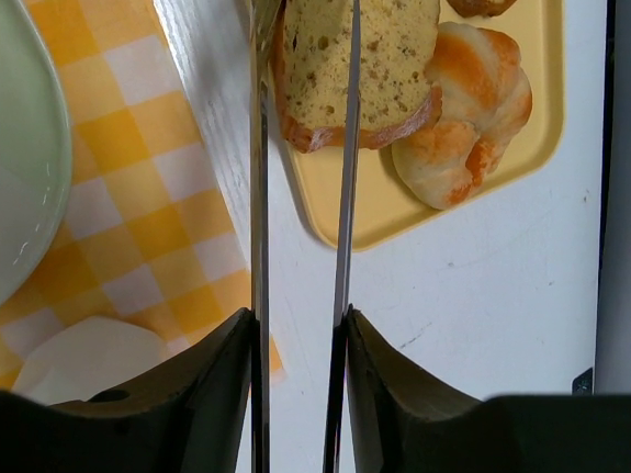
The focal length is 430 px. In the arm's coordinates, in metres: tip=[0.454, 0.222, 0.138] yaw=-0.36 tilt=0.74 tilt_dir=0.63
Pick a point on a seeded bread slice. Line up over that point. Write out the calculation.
Seeded bread slice: at (401, 99)
Where the gripper would land: (219, 249)
Gap right in the picture ≈ 0.084 m
Gap up in the picture ≈ 0.081 m
Picture right, in the arm's axes = (cos(yaw), sin(yaw)) = (cos(-0.36), sin(-0.36)) = (0.936, -0.352)
Picture up, in the arm's axes = (-sin(yaw), cos(yaw)) = (0.352, 0.936)
Move = gap right * picture right + gap up * picture up = 0.084 * (0.936, -0.352) + 0.081 * (0.352, 0.936) = (0.107, 0.046) m
New position = tip + move = (0.454, 0.222) + (0.107, 0.046) = (0.561, 0.268) m
Distance to move = sqrt(0.107^2 + 0.046^2) = 0.116 m
Lined up to begin with (within 0.02 m)? 0.116 >= 0.02, so no
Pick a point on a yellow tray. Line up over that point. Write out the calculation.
Yellow tray: at (389, 211)
Where the gripper would land: (219, 249)
Gap right in the picture ≈ 0.119 m
Gap up in the picture ≈ 0.015 m
Picture right, in the arm's axes = (cos(yaw), sin(yaw)) = (cos(-0.36), sin(-0.36)) = (0.936, -0.352)
Picture up, in the arm's axes = (-sin(yaw), cos(yaw)) = (0.352, 0.936)
Move = gap right * picture right + gap up * picture up = 0.119 * (0.936, -0.352) + 0.015 * (0.352, 0.936) = (0.117, -0.028) m
New position = tip + move = (0.454, 0.222) + (0.117, -0.028) = (0.571, 0.194) m
Distance to move = sqrt(0.117^2 + (-0.028)^2) = 0.120 m
Lined up to begin with (within 0.02 m)? 0.120 >= 0.02, so no
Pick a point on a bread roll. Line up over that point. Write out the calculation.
Bread roll: at (444, 161)
Where the gripper would land: (219, 249)
Gap right in the picture ≈ 0.127 m
Gap up in the picture ≈ 0.050 m
Picture right, in the arm's axes = (cos(yaw), sin(yaw)) = (cos(-0.36), sin(-0.36)) = (0.936, -0.352)
Picture up, in the arm's axes = (-sin(yaw), cos(yaw)) = (0.352, 0.936)
Move = gap right * picture right + gap up * picture up = 0.127 * (0.936, -0.352) + 0.050 * (0.352, 0.936) = (0.136, 0.002) m
New position = tip + move = (0.454, 0.222) + (0.136, 0.002) = (0.590, 0.224) m
Distance to move = sqrt(0.136^2 + 0.002^2) = 0.136 m
Lined up to begin with (within 0.02 m)? 0.136 >= 0.02, so no
